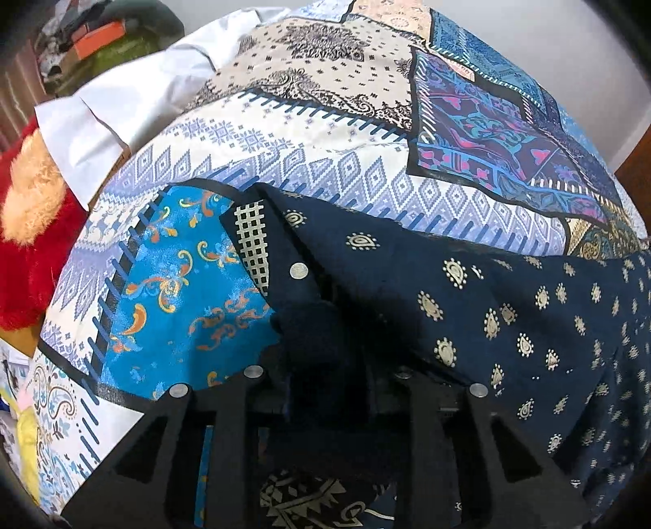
[request] Need to know if the point at (275, 421) is further from the camera than the patchwork bedspread near (334, 175).
[reply] no
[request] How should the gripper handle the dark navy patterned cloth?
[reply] Pinch a fold of it gently and lift slowly so the fabric doesn't snag or tear.
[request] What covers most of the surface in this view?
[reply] A colourful patchwork-patterned fabric is spread over most of it.
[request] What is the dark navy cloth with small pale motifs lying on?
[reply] The patchwork-patterned fabric
